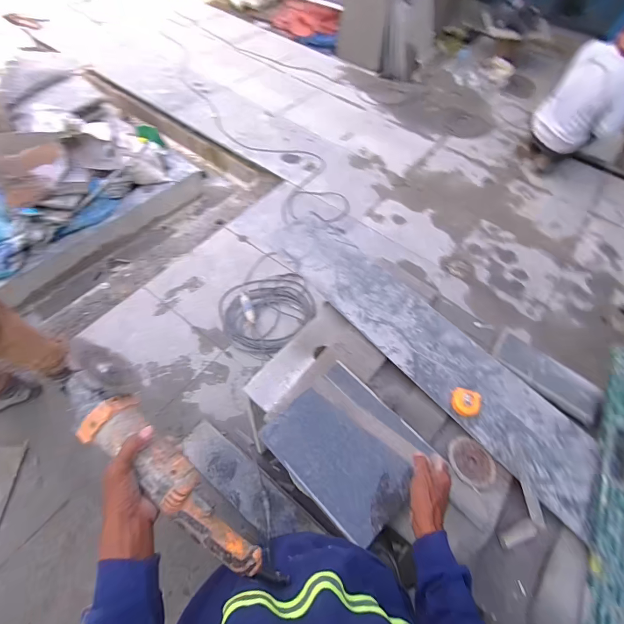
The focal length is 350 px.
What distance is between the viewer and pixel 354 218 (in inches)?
86.76

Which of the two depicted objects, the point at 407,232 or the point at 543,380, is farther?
the point at 407,232

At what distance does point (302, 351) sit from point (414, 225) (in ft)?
5.239

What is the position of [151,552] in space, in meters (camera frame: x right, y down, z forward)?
(-0.200, 0.299, 0.435)

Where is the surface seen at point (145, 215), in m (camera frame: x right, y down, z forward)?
(-1.061, -0.615, 2.227)

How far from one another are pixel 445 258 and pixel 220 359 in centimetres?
140.0

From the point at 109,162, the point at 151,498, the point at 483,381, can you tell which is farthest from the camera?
the point at 109,162

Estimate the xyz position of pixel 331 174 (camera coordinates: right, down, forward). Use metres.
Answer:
(0.132, -0.937, 2.380)

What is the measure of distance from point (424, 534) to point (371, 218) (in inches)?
75.97

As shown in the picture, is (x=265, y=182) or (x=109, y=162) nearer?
(x=109, y=162)

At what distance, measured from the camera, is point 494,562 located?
693 millimetres

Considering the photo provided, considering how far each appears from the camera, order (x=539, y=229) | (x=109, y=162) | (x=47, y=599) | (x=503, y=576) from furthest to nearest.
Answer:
1. (x=539, y=229)
2. (x=109, y=162)
3. (x=47, y=599)
4. (x=503, y=576)

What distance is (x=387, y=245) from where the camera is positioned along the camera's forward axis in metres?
2.139

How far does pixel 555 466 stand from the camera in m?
0.764

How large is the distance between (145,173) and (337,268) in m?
1.826

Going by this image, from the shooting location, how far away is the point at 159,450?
482 mm

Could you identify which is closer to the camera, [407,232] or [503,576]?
[503,576]

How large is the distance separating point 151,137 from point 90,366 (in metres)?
2.325

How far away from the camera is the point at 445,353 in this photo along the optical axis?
2.909 ft

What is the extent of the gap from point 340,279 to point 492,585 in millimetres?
749

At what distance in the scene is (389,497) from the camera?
2.305ft

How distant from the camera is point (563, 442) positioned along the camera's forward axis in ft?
2.617

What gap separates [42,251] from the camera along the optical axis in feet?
6.248
